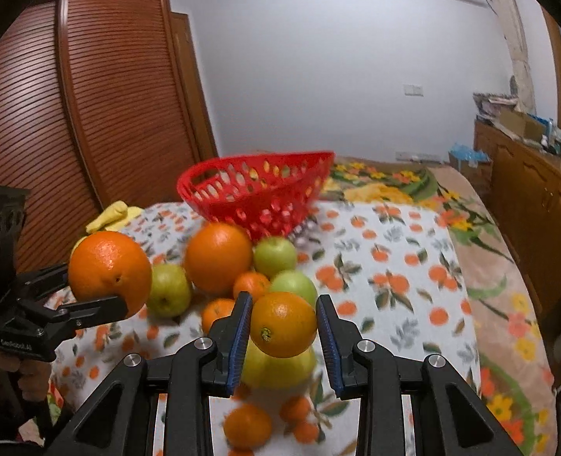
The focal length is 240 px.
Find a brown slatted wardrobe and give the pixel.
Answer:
(95, 107)

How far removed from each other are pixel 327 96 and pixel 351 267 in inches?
78.93

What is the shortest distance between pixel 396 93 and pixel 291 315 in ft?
7.079

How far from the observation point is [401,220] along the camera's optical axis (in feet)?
1.127

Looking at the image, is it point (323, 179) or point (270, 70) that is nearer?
point (323, 179)

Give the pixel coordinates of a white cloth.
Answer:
(387, 259)

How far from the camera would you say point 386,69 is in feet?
5.018

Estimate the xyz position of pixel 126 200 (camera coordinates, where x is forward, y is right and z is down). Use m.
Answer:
(0.949, -0.717, -0.136)

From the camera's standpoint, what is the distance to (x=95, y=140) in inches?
29.18

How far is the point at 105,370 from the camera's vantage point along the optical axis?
18.8 cm

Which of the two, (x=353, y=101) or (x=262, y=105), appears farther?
(x=262, y=105)

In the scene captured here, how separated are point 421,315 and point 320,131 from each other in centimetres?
212.6

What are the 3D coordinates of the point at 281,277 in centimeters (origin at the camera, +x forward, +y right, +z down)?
(21.9, 0.0, 4.6)

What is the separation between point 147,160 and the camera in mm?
1045

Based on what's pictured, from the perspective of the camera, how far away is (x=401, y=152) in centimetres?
191.2

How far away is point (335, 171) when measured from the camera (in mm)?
1269

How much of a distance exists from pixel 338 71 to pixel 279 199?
1.974 meters

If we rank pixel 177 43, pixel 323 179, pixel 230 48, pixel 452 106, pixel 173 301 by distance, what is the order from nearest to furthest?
pixel 173 301 < pixel 323 179 < pixel 177 43 < pixel 452 106 < pixel 230 48

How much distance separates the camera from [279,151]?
2319 mm

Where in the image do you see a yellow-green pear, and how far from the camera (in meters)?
(278, 368), 0.144 meters
